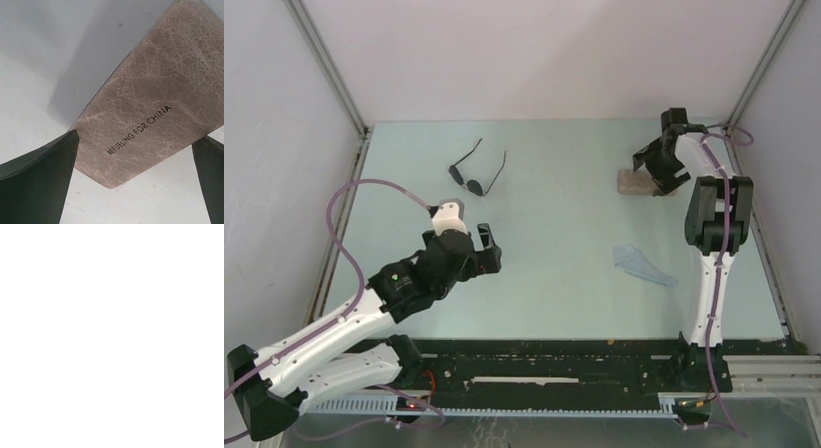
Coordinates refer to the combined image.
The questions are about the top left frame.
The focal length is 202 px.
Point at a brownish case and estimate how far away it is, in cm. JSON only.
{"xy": [180, 93], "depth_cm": 11.0}
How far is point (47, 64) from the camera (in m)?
0.16
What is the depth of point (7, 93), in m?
0.19
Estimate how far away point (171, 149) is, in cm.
13.7
